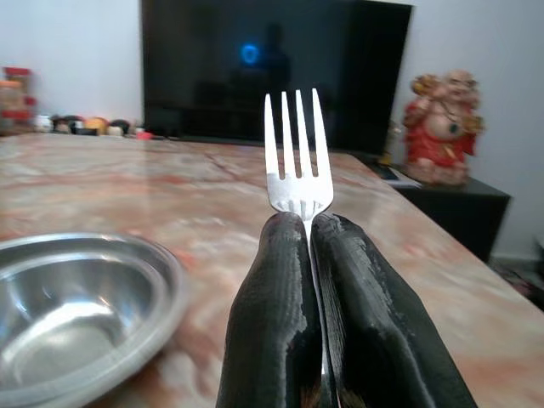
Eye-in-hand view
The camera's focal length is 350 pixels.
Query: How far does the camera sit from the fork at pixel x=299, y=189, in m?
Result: Around 0.124 metres.
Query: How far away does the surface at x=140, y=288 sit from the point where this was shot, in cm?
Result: About 23.6 centimetres.
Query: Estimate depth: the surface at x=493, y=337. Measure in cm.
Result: I'd say 27.5 centimetres.
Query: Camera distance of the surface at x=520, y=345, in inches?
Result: 10.6 inches or so.
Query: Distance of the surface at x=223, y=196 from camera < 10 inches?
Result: no
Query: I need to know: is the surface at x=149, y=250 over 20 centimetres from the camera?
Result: yes
